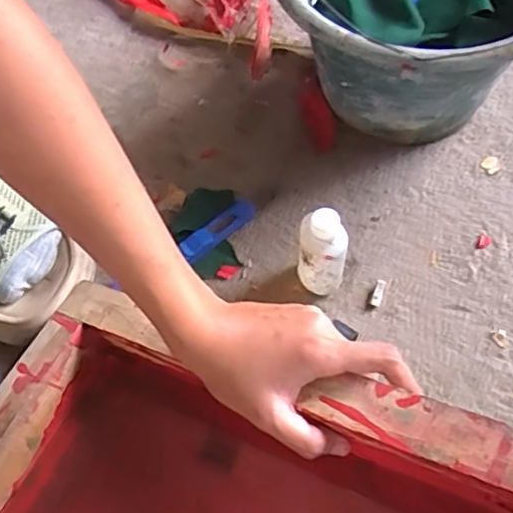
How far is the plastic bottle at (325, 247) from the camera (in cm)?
43.1
